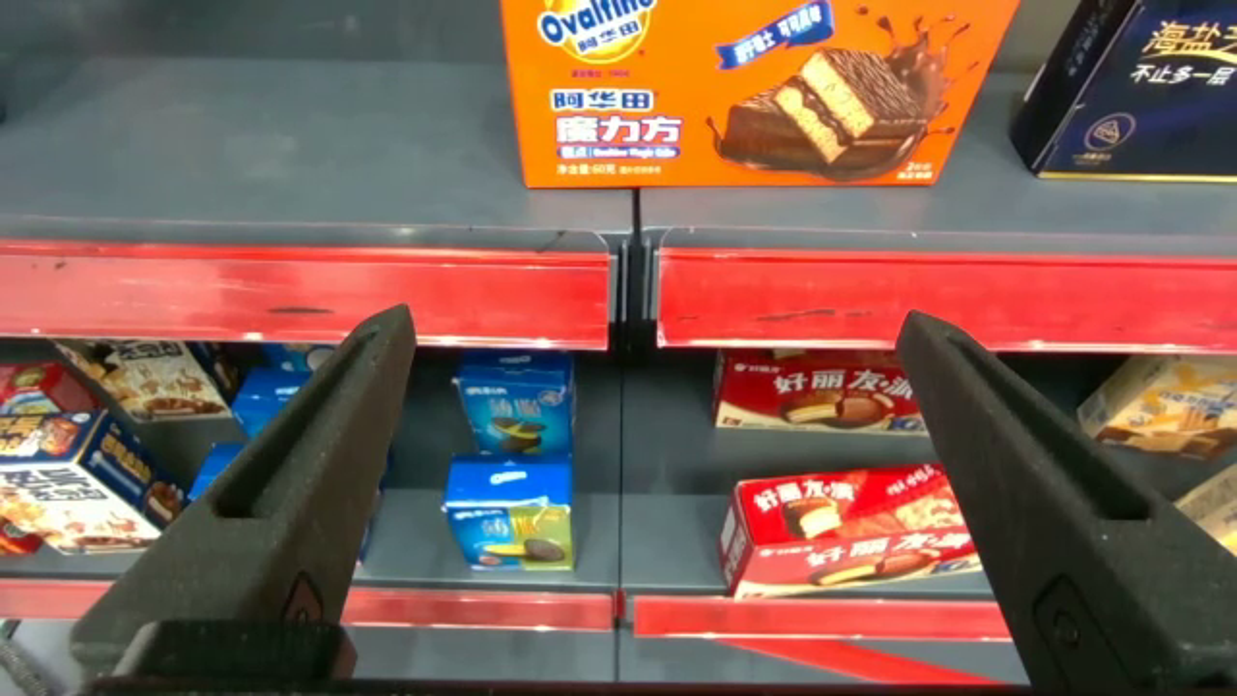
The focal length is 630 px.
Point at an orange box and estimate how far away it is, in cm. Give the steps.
Pixel: (681, 93)
Edges: (513, 93), (975, 93)
Apparent size = 975 − 513 = 462 px
True size ≈ 17.0 cm
Depth = focal length × true size ÷ apparent size = 630 × 17.0 ÷ 462 = 23.2 cm
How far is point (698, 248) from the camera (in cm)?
24.4
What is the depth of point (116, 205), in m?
0.260
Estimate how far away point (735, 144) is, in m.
0.250
